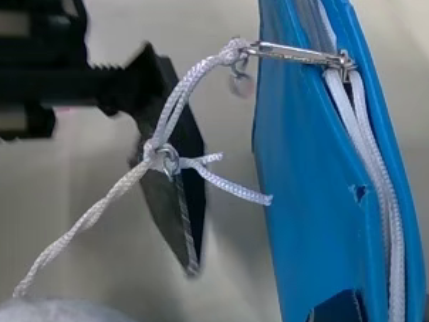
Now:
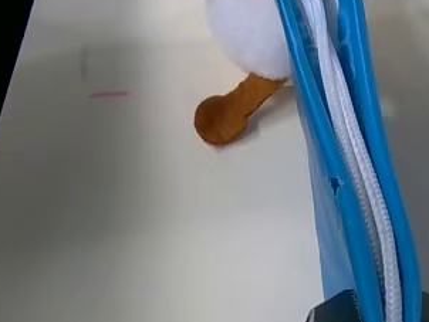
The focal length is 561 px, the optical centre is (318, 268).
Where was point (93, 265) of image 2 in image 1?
[44, 271]
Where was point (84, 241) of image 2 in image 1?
[34, 250]
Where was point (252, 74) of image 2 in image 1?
moved
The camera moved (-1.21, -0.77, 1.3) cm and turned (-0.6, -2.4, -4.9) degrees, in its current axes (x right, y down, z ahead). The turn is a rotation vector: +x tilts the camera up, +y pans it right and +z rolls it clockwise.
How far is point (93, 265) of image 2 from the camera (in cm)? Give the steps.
Same point in image 1: (44, 271)
Lens distortion: small
With the camera's turn undone = (44, 271) rotated by (0.6, 2.4, 4.9) degrees = (73, 243)
Parallax in y = 243 - 265 = -22 px
Pixels from centre = 243 - 268 = -25 px
Depth = (focal length · move down - pixels from centre · move ahead) / parallax = (561 · (-0.77) - (-25) · 1.3) / (-22) = (-431.97 - (-32.5)) / (-22) = -399.47 / (-22) = 18.2 cm
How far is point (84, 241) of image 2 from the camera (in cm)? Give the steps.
Same point in image 1: (34, 250)
Lens distortion: small
With the camera's turn undone = (34, 250) rotated by (0.6, 2.4, 4.9) degrees = (65, 222)
Parallax in x = 65 - 84 = -19 px
Pixels from centre = 65 - 318 = -253 px
Depth = (focal length · move right - pixels from centre · move ahead) / parallax = (561 · (-1.21) - (-253) · 1.3) / (-19) = (-678.81 - (-328.9)) / (-19) = -349.91 / (-19) = 18.4 cm
